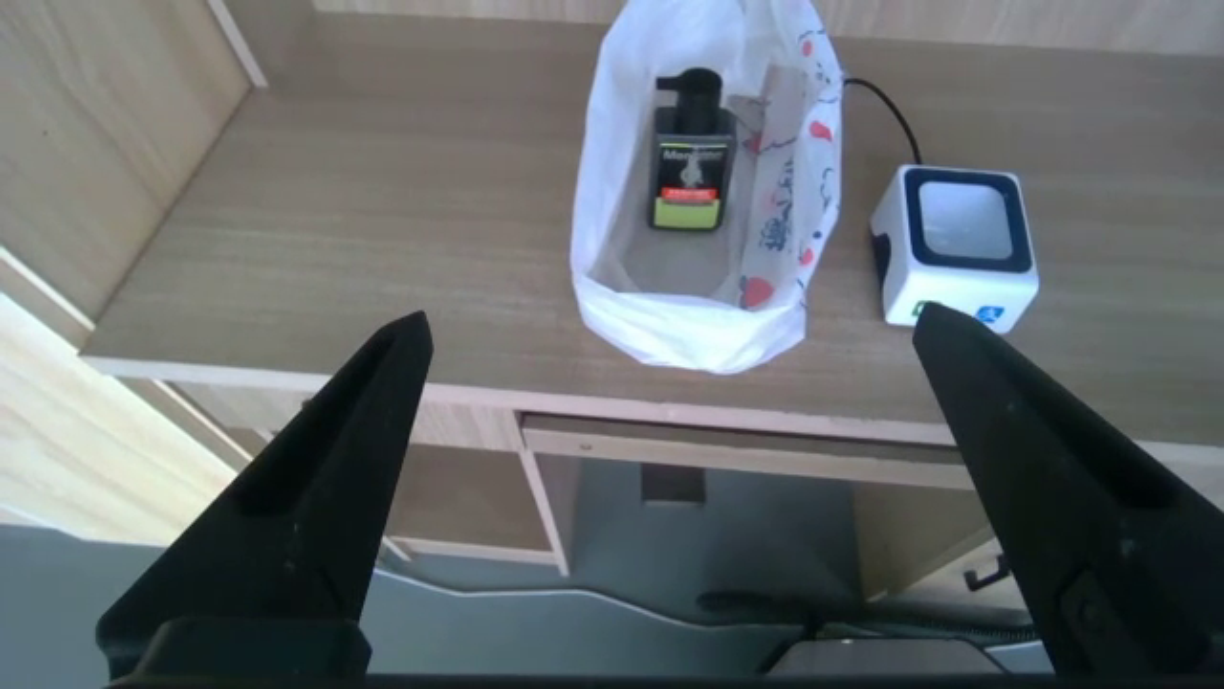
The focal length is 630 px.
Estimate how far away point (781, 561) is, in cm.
105.6
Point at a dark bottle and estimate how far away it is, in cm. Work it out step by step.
Pixel: (695, 125)
Opposite edges: (652, 147), (733, 152)
Size in the image = √((733 − 652)² + (152 − 147)²) = 81 px
True size ≈ 5.8 cm
Distance from the camera = focal length × true size / size in the image = 630 × 5.8 / 81 = 45.1 cm
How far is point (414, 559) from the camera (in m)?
1.059
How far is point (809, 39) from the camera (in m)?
0.461
